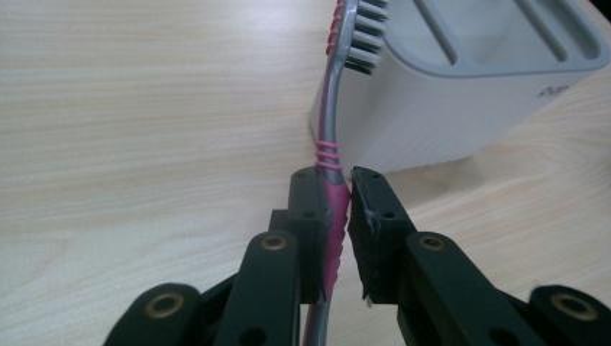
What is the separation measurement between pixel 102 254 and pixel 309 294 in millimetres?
150

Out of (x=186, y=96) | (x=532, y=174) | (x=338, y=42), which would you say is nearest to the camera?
(x=338, y=42)

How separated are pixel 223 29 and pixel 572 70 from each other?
0.24 metres

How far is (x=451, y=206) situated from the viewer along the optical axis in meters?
0.24

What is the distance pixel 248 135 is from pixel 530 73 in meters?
0.17

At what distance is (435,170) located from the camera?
0.26 m

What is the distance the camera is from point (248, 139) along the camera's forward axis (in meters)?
0.23

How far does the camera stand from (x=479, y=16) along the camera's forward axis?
0.703 ft

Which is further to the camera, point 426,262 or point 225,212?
point 225,212

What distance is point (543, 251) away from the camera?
0.810 feet

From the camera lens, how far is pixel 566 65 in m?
0.16

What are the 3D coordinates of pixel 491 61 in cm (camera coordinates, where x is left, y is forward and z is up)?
(-14.0, 23.6, 8.4)

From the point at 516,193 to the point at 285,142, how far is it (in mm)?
201

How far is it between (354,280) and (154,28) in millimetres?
246

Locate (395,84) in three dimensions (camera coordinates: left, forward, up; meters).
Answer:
(-0.041, 0.142, 0.040)

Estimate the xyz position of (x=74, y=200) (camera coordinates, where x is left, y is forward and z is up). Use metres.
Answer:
(0.134, 0.181, -0.016)

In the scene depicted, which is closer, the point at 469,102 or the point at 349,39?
the point at 349,39

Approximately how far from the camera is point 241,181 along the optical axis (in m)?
0.21

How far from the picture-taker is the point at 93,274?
16.8 centimetres

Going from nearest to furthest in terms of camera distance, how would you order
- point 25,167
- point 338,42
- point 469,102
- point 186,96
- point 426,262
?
point 426,262 → point 338,42 → point 469,102 → point 25,167 → point 186,96

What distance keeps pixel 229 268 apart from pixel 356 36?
146 millimetres

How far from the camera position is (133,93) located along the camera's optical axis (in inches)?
8.72

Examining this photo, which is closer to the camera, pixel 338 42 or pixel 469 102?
pixel 338 42
